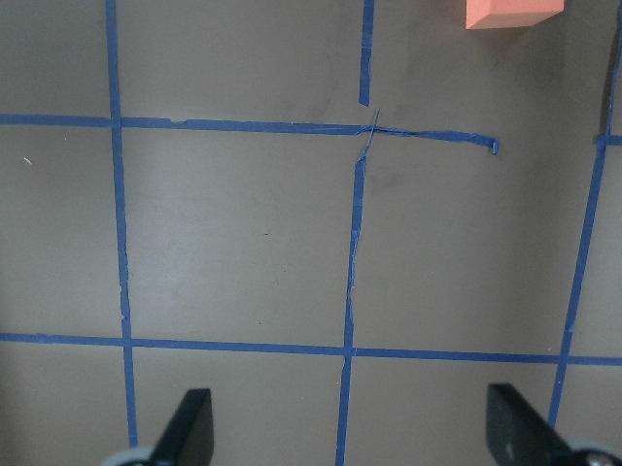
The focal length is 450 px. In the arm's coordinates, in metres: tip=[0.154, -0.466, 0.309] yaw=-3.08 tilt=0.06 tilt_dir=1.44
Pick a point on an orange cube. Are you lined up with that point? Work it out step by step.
Orange cube: pixel (484, 18)
Going straight down, the gripper lands at: (329, 241)
Gap right in the image ≈ 0.136 m
Gap up in the image ≈ 0.201 m
Image right, in the arm's axes = (cos(yaw), sin(yaw)) = (cos(-3.08), sin(-3.08)) = (-0.998, -0.062)
Image up, in the arm's axes = (-sin(yaw), cos(yaw)) = (0.062, -0.998)
Move = gap right * image right + gap up * image up = 0.136 * (-0.998, -0.062) + 0.201 * (0.062, -0.998) = (-0.123, -0.209) m
Target = tip + move = (0.154, -0.466) + (-0.123, -0.209) = (0.031, -0.675) m
Length of the move = sqrt((-0.123)^2 + (-0.209)^2) = 0.243 m
Lined up (within 0.02 m)? 0.243 >= 0.02, so no
